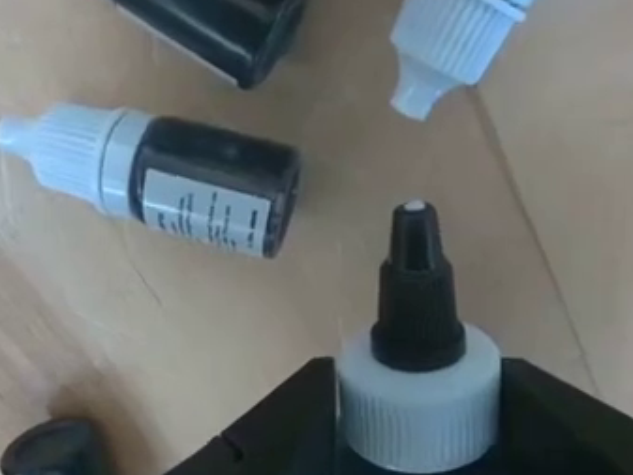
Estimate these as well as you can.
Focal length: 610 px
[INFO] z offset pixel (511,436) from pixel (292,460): 2.4 centimeters.
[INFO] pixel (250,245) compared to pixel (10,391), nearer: Pixel (250,245).
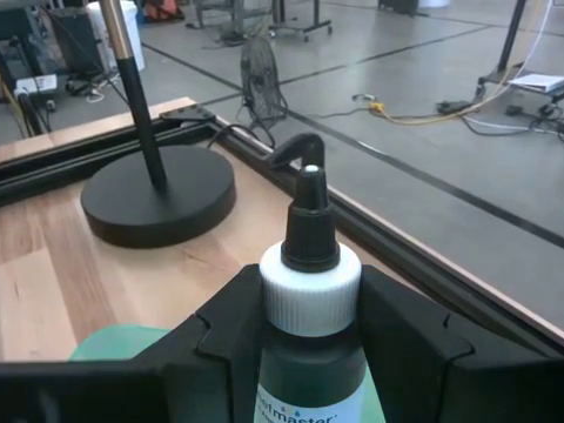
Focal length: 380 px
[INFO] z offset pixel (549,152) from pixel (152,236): 187.2 centimeters.
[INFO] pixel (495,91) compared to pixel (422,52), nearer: Pixel (495,91).
